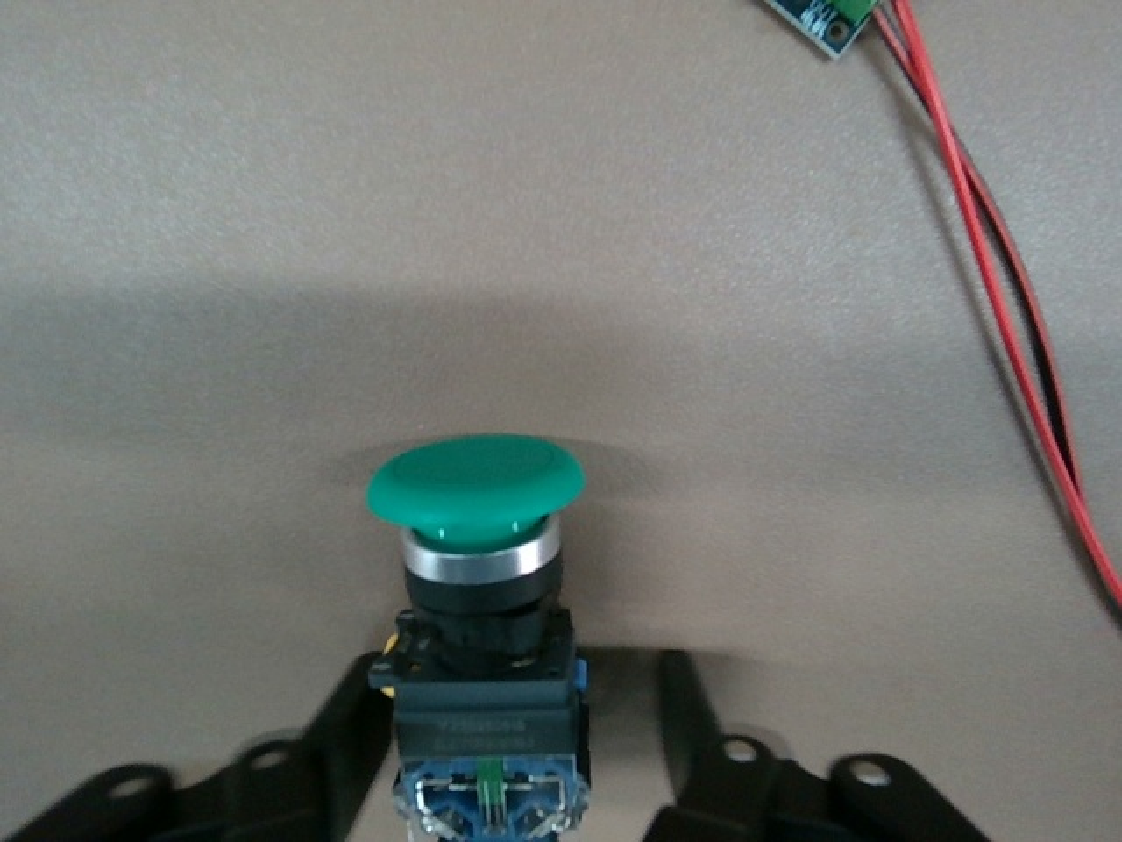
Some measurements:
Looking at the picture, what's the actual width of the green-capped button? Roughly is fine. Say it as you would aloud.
Four centimetres
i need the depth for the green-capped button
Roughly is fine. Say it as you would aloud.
Twelve centimetres
